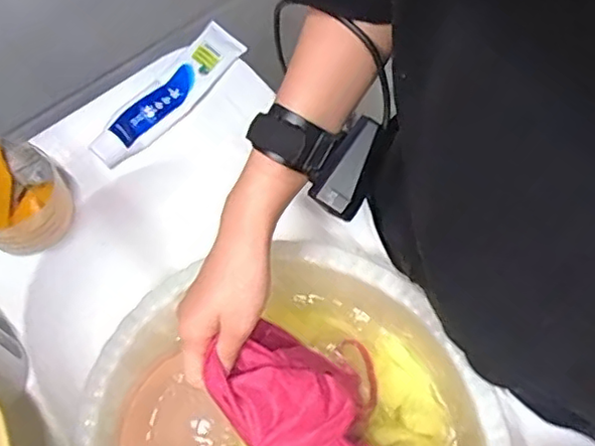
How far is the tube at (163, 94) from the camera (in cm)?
67.8
